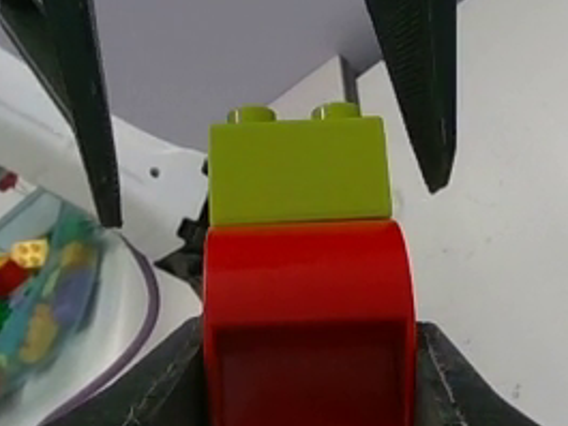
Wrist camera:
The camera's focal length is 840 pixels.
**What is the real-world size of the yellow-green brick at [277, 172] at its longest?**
3.0 centimetres

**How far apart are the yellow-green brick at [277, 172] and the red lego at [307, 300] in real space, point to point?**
2.7 centimetres

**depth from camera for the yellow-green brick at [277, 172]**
14.2 centimetres

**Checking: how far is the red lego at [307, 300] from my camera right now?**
12.6 centimetres

